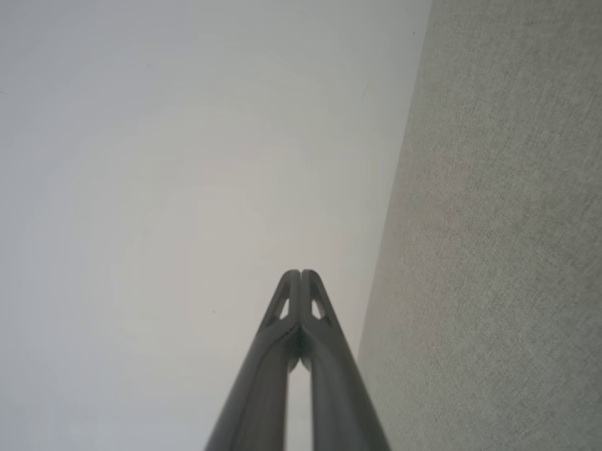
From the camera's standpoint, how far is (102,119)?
0.459 m

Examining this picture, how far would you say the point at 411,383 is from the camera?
29.8 cm

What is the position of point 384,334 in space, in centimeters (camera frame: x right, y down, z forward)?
(10.3, 13.5, 38.5)

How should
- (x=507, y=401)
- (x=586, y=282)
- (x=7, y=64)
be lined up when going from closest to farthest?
1. (x=586, y=282)
2. (x=507, y=401)
3. (x=7, y=64)

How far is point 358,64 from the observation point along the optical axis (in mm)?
477

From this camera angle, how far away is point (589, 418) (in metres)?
0.125

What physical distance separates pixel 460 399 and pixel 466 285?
83mm

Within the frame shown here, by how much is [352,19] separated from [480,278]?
0.430m

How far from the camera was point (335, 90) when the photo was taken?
0.490 metres

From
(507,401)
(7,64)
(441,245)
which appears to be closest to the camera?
(507,401)

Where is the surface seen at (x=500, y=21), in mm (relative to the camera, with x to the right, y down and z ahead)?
(118, -121, 179)

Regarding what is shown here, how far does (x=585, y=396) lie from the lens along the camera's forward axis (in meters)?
0.127

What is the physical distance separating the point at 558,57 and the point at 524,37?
0.096ft

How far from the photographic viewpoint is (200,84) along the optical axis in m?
0.460

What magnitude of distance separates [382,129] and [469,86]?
324mm

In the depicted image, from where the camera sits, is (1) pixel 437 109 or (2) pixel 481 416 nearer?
(2) pixel 481 416

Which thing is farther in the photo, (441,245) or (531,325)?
(441,245)

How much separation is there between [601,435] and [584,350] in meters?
0.034

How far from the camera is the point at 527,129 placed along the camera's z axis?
15.7cm

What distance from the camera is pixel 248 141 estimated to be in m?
0.504

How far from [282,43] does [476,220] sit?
0.399 metres

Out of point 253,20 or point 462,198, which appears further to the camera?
point 253,20

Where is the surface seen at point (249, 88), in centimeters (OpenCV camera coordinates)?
(-7.8, -21.1, 47.1)
